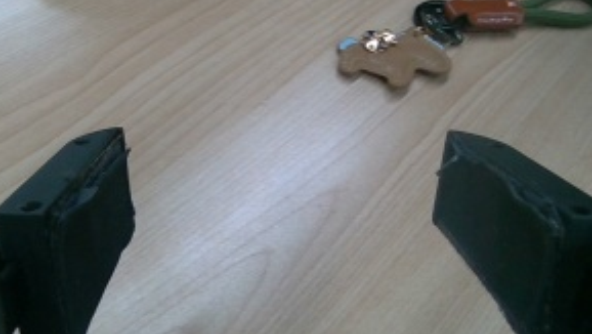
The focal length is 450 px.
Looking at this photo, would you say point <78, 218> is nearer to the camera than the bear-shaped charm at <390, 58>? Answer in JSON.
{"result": true}
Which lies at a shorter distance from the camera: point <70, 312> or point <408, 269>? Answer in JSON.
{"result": "point <70, 312>"}
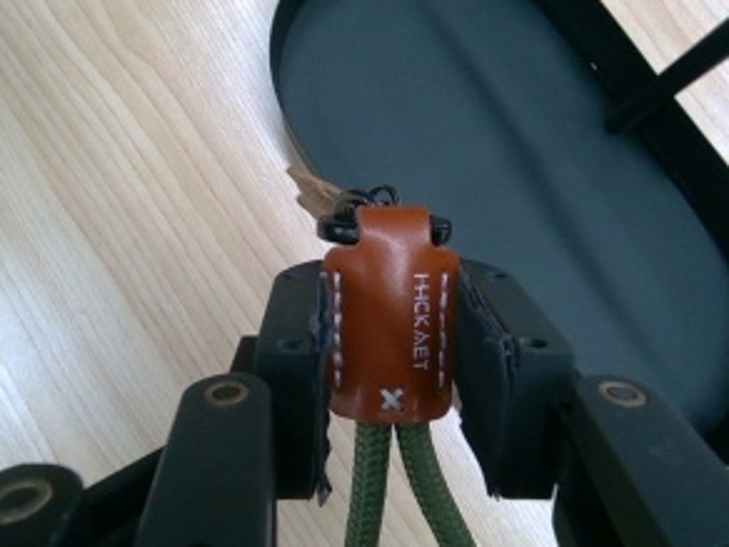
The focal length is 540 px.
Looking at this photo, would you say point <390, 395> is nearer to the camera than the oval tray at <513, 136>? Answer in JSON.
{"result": true}
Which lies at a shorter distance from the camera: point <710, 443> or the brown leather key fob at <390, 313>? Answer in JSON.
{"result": "brown leather key fob at <390, 313>"}
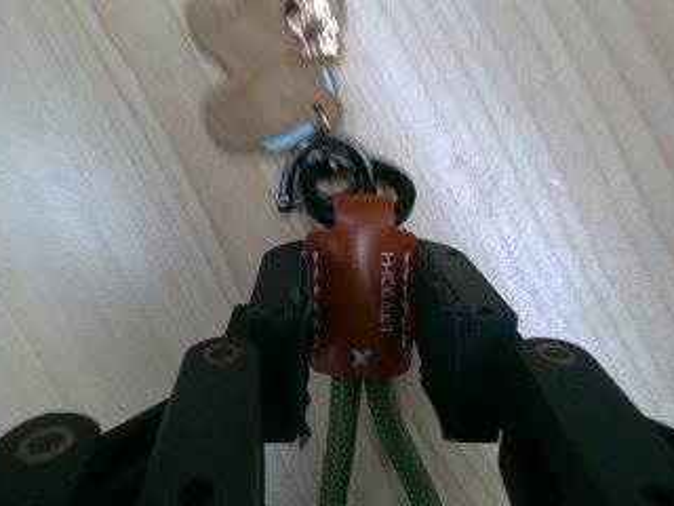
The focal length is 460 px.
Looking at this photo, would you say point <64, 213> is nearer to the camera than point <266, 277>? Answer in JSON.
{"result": false}
